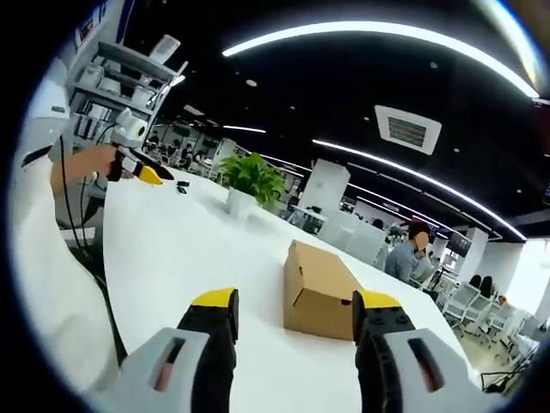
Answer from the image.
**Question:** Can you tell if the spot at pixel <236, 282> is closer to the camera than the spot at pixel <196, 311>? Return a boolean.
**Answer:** false

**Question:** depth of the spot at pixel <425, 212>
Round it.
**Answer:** approx. 4.7 metres

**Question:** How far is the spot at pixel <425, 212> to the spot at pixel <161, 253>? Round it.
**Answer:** approx. 6.5 metres

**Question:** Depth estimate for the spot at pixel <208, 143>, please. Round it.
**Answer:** approx. 4.8 metres

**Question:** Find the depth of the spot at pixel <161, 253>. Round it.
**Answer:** approx. 0.3 metres

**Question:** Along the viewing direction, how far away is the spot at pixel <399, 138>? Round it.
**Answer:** approx. 2.3 metres

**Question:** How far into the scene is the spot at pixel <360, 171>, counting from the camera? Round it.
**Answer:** approx. 5.2 metres

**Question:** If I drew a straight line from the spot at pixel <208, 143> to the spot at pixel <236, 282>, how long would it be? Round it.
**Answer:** approx. 5.5 metres

